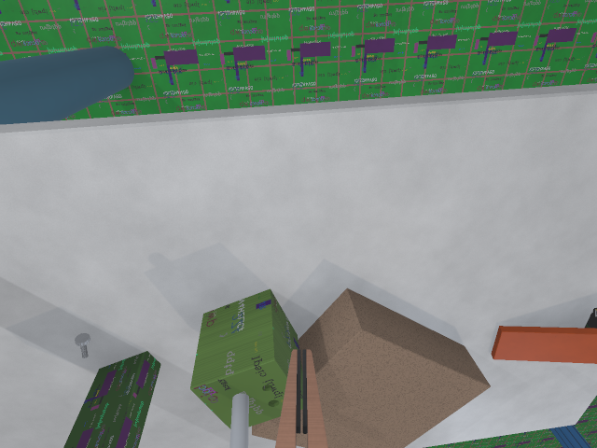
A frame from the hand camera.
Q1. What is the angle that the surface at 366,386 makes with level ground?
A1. ~0°

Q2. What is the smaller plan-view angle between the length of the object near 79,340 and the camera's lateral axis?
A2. ~78°

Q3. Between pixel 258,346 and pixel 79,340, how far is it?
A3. ~178 millimetres

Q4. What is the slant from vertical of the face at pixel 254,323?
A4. ~0°

